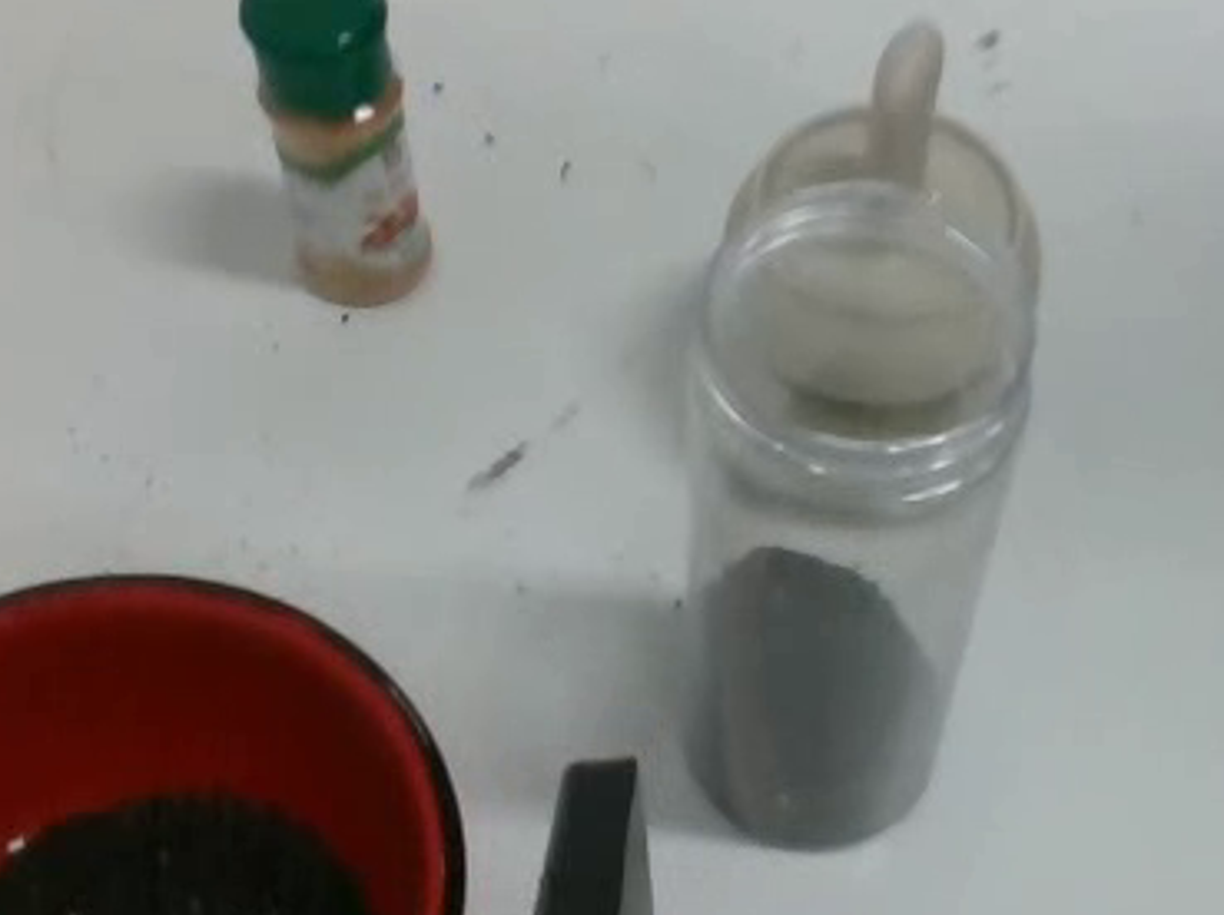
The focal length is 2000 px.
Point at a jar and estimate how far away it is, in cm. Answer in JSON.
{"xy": [864, 336], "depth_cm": 34.7}
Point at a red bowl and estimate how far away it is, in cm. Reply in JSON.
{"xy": [51, 701], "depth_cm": 46.7}
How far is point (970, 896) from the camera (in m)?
0.490
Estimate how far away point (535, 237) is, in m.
0.591
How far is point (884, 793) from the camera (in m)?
0.475
